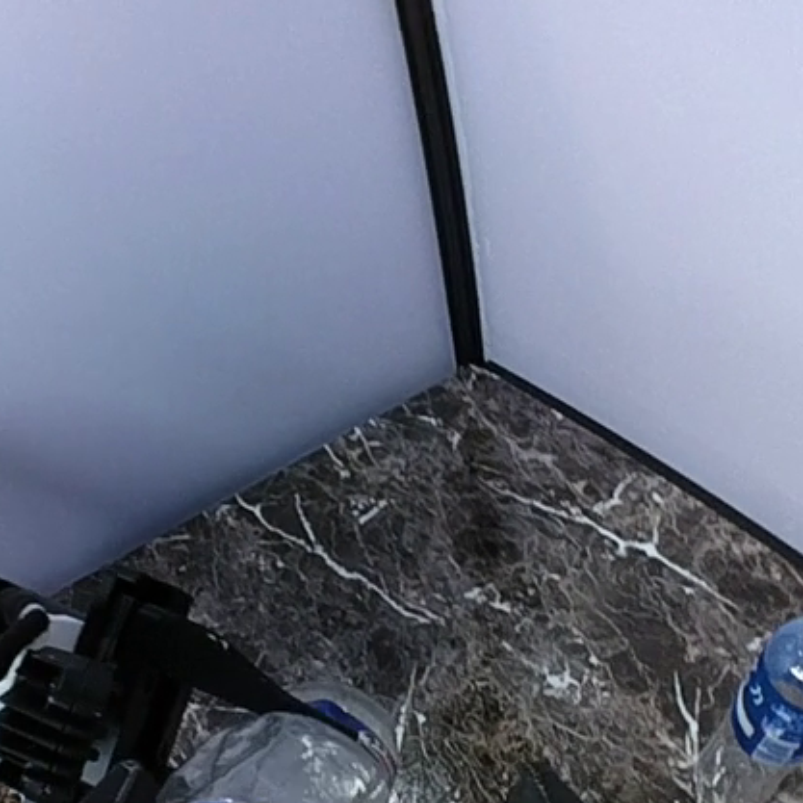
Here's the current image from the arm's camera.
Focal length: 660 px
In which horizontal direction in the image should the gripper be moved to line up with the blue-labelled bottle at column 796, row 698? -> Right.
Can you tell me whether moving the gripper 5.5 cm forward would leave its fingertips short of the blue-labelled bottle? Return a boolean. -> True
